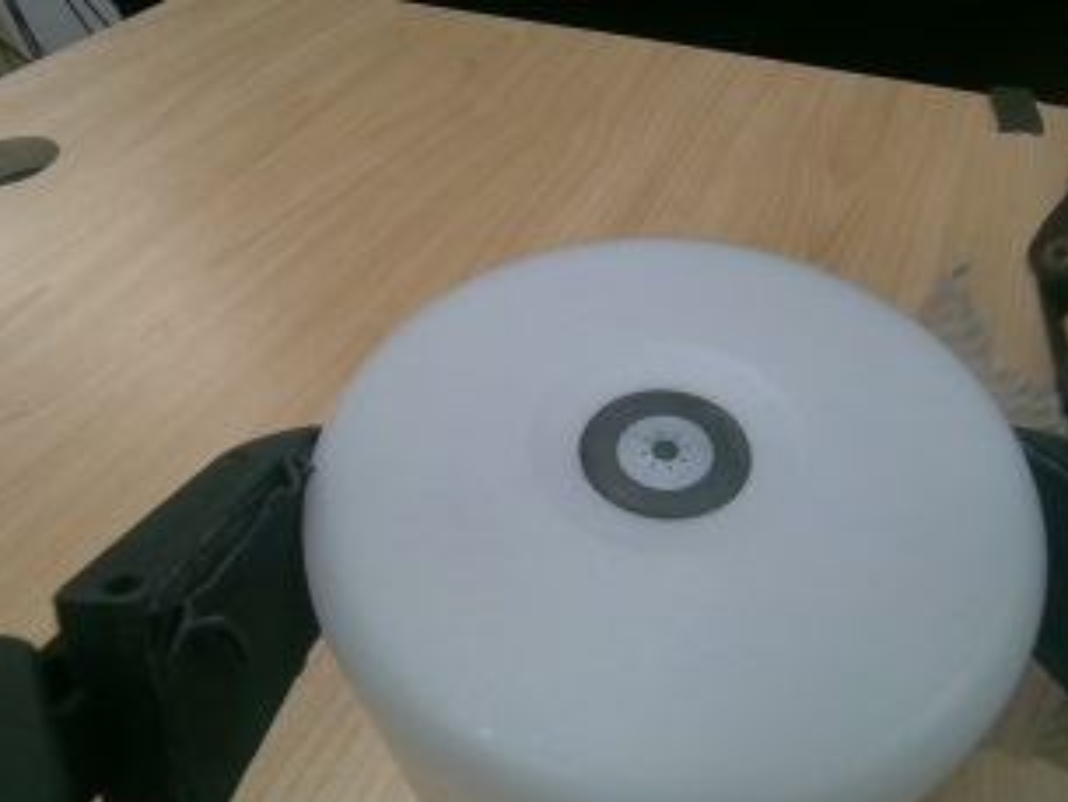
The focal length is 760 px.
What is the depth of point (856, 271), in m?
0.30
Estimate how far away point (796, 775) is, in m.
0.06
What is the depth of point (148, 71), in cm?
43.4
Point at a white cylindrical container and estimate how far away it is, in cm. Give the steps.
Pixel: (674, 530)
Edge pixels: (306, 541), (1041, 541)
Size in pixels = 1041 - 306 = 735 px
Actual size ≈ 7.1 cm
Depth = focal length * actual size / size in pixels = 760 * 7.1 / 735 = 7.3 cm
